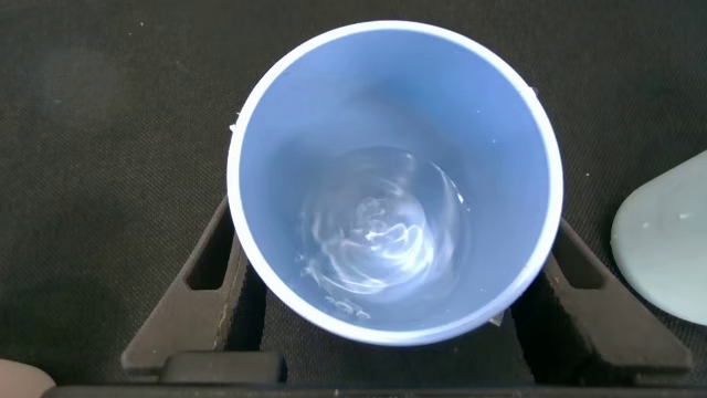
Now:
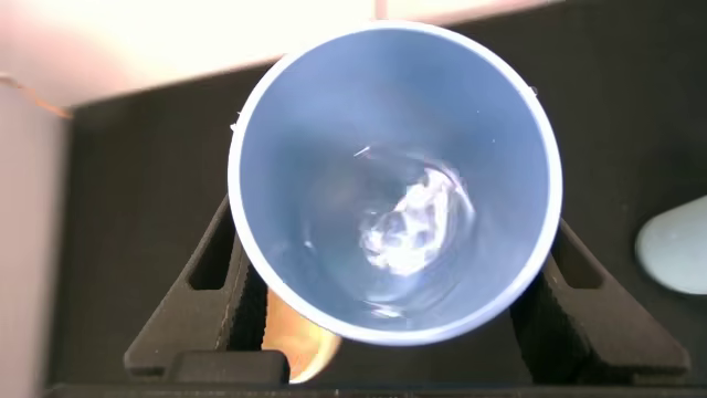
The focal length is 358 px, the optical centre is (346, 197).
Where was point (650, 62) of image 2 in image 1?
out of view
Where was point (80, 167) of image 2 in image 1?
out of view
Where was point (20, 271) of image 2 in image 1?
out of view
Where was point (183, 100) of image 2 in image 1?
out of view
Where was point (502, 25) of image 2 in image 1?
out of view
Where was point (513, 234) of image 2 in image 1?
on the gripper
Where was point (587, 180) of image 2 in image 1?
hidden
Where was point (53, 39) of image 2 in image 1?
out of view
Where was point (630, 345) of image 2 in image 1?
on the gripper
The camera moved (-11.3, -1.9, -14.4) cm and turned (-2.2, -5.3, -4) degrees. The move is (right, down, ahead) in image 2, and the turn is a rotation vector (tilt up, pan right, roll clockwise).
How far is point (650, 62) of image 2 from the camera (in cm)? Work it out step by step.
Same point in image 1: out of view, so can't triangulate
Estimated depth ≈ 35.4 cm
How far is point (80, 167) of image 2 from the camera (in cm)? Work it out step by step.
Same point in image 1: out of view, so can't triangulate
Estimated depth ≈ 40.8 cm
